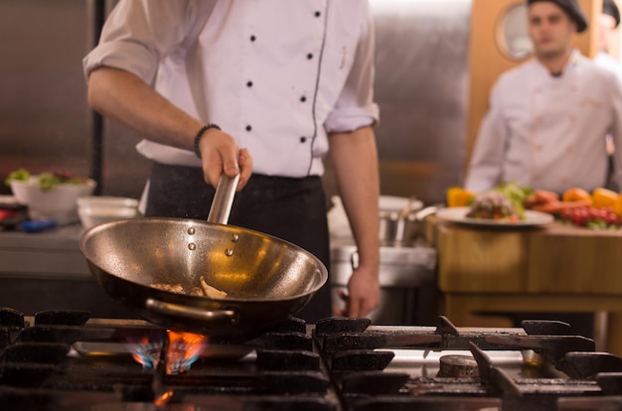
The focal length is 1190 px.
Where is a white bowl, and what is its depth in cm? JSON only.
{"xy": [52, 199], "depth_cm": 268.8}
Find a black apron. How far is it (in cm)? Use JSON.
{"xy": [252, 212], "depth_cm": 214.4}
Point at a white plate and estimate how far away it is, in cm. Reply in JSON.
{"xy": [491, 222], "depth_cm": 291.5}
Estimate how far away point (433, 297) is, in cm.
292.6
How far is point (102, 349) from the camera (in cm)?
173.0
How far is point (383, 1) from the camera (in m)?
3.32
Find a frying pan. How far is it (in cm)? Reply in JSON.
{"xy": [211, 257], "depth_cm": 179.9}
